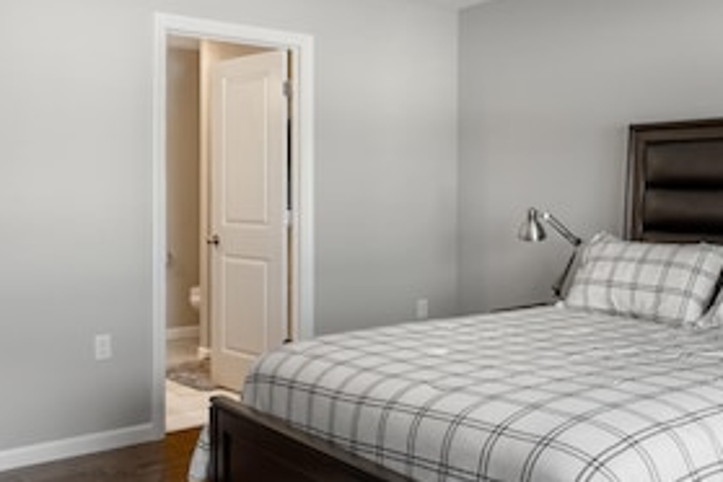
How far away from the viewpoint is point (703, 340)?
274 cm

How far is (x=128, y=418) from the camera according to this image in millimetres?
4186

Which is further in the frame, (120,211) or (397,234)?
(397,234)

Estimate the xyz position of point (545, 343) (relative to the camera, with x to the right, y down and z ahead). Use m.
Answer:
(0.64, 0.35, 2.76)

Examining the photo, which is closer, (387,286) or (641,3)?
(641,3)

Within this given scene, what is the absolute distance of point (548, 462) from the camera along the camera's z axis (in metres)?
1.62

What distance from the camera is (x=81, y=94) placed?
4031 mm

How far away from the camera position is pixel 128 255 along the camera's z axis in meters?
4.19

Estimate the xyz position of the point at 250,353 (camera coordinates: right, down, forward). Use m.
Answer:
(-0.66, 0.69, 5.07)

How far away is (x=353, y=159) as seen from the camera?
4931 millimetres

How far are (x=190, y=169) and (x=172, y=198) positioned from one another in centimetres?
28

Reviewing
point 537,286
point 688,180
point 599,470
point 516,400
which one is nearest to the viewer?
point 599,470

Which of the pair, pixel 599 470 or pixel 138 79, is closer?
pixel 599 470

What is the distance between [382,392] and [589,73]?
2880 mm

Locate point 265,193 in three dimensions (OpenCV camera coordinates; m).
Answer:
(-0.55, -0.28, 4.91)

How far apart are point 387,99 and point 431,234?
909mm

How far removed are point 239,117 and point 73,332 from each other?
1.75 metres

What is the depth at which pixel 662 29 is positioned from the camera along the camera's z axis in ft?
13.2

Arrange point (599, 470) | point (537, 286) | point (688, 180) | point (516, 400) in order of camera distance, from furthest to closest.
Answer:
point (537, 286), point (688, 180), point (516, 400), point (599, 470)

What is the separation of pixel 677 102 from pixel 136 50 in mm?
2689

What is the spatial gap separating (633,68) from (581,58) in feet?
1.21

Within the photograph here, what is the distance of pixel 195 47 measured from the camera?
6.87m

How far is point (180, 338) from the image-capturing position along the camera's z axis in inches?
277
